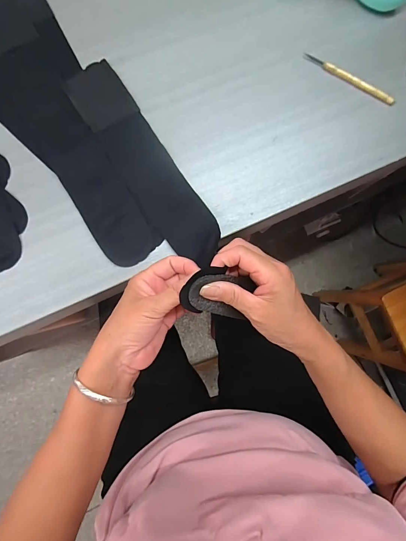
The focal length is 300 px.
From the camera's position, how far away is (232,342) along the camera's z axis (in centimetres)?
53.0

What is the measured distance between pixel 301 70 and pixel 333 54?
6.2 centimetres

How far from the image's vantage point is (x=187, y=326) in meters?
1.118

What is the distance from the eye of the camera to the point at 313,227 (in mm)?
998

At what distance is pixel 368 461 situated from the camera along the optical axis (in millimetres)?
330

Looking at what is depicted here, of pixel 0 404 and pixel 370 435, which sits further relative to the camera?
pixel 0 404

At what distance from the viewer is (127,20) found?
1.410 ft

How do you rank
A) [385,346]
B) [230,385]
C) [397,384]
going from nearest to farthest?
[230,385]
[385,346]
[397,384]

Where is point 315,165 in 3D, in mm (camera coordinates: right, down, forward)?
(158, -148, 418)

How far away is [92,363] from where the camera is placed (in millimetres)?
289

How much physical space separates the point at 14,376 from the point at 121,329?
1043mm

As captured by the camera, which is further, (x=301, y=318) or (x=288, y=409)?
(x=288, y=409)

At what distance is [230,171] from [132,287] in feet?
0.713

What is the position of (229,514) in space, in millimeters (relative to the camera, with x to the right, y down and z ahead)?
(22, 205, 256)

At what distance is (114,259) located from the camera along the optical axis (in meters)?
0.395

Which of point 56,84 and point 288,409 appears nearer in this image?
point 56,84

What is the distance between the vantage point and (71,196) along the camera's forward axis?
1.293ft

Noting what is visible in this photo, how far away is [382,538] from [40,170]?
1.641 ft

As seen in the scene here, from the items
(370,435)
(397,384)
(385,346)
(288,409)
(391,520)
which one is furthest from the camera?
(397,384)

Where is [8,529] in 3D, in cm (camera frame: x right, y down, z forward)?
(-17.9, 23.7, 27.9)

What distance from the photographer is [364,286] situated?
0.977 metres

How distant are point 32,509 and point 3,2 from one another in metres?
0.618

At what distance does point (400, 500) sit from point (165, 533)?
0.227 metres
